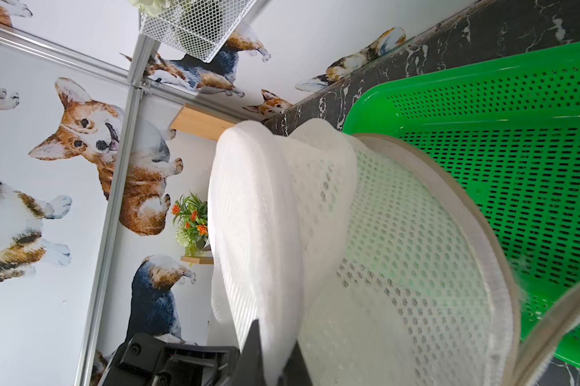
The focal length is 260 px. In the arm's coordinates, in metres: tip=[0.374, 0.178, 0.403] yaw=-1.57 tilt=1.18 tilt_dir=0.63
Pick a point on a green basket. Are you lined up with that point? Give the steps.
Green basket: pixel (538, 126)
Going straight down, the gripper lands at: (548, 310)
Error right in the image ≈ 0.047 m (as if seen from straight overhead; perspective puts the point's pixel left of the landing spot)
Error up in the image ≈ 0.200 m
Image right, in the arm's axes = (cos(yaw), sin(yaw)) = (cos(-1.57), sin(-1.57)) = (0.001, -1.000)
Image up, in the arm's axes = (-sin(yaw), cos(yaw)) = (1.000, 0.001)
Move = error right × image right + error up × image up = 0.047 × (0.001, -1.000) + 0.200 × (1.000, 0.001) = (0.200, -0.047) m
Goal = tip + move = (0.374, 0.178) + (0.200, -0.047) = (0.574, 0.131) m
Length of the move = √(0.200² + (-0.047)²) = 0.205 m
Lined up (within 0.02 m)? 0.205 ≥ 0.02, so no
